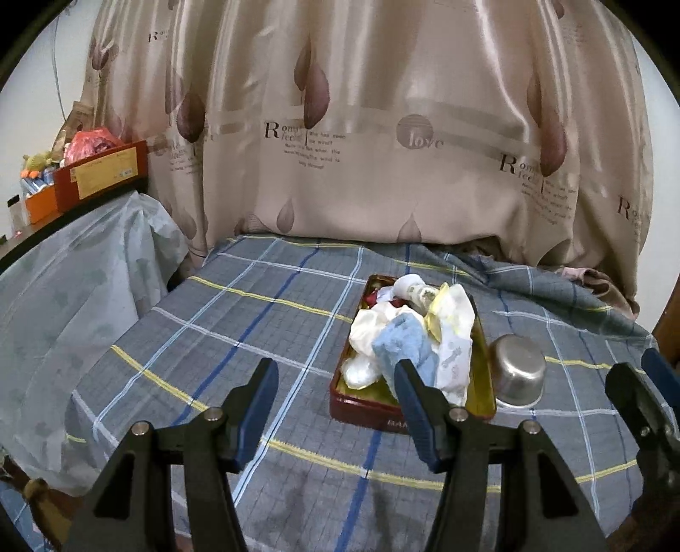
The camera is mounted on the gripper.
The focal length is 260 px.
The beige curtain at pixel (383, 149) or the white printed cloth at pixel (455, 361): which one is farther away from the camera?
beige curtain
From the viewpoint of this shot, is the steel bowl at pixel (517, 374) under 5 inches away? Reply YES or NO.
NO
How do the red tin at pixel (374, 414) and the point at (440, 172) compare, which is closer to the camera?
red tin at pixel (374, 414)
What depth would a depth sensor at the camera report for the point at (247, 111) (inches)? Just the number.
18.3
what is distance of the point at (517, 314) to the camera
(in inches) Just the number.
16.1
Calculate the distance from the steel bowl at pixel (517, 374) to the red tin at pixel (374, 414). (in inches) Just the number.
7.6
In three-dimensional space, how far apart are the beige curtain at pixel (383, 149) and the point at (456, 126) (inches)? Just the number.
6.5
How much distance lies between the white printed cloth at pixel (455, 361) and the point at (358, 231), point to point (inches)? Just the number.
14.5
